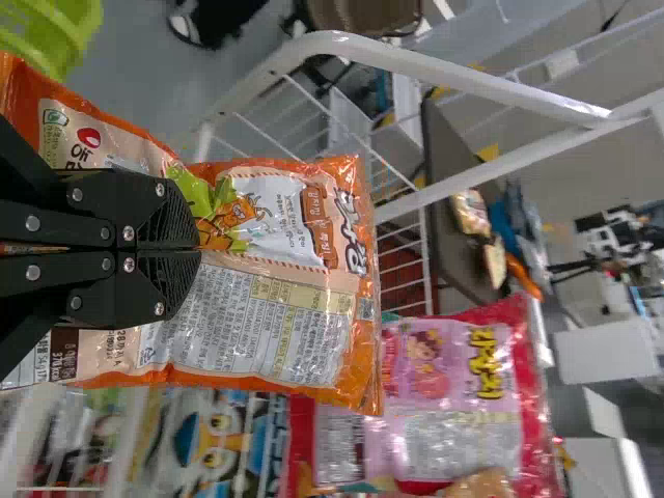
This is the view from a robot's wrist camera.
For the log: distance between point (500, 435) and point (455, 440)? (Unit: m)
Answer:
Around 0.039 m.
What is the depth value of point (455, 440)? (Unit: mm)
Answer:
Around 344 mm.
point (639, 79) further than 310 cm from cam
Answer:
No.
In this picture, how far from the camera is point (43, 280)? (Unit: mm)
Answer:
Around 93 mm.
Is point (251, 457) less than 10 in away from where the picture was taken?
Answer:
No.
